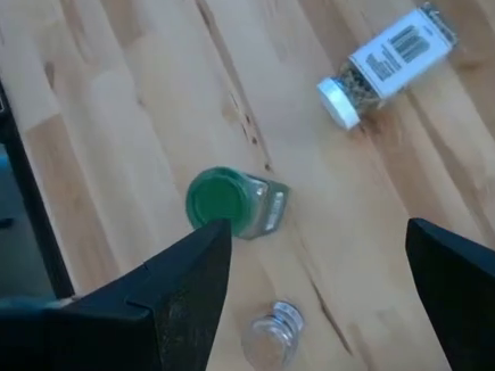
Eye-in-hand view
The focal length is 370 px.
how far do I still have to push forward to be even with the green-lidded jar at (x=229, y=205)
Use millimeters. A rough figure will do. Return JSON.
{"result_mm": 105}
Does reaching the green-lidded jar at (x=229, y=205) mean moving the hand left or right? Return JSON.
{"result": "left"}
